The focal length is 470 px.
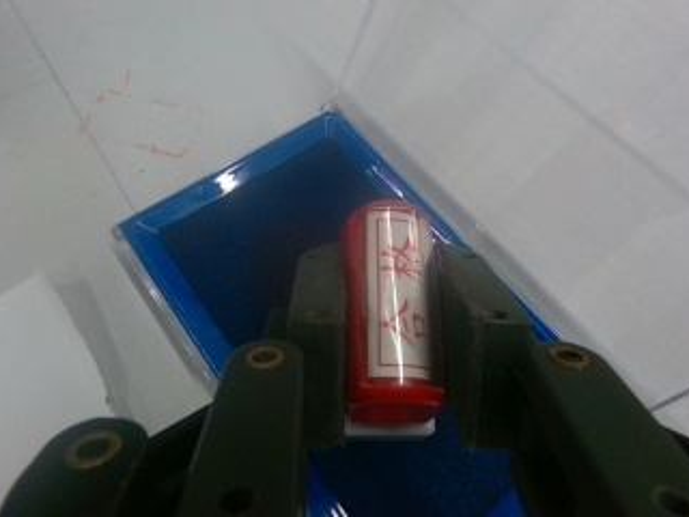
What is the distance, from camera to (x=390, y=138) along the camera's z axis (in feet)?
0.600

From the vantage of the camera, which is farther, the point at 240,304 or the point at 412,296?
the point at 240,304

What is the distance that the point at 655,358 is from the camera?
5.81 inches

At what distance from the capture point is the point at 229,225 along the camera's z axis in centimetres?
14.3

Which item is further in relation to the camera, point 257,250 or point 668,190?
point 668,190

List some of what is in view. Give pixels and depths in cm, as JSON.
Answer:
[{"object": "red stamp", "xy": [390, 313], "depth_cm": 8.8}]

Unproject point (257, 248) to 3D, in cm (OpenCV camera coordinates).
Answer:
(-2.6, -0.3, 14.0)

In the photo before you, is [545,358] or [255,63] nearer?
[545,358]

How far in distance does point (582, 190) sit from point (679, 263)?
4.1 centimetres

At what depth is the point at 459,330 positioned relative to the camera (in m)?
0.080

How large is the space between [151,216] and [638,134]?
7.49 inches

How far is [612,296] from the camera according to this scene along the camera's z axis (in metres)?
0.157

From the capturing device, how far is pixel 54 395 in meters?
0.127

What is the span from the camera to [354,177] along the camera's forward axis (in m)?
0.154

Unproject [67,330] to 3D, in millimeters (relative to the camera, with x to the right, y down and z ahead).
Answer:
(-80, 21, 134)

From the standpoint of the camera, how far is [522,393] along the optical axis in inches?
2.85

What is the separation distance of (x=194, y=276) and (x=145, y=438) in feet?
0.254

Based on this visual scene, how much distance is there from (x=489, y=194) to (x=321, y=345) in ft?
0.388
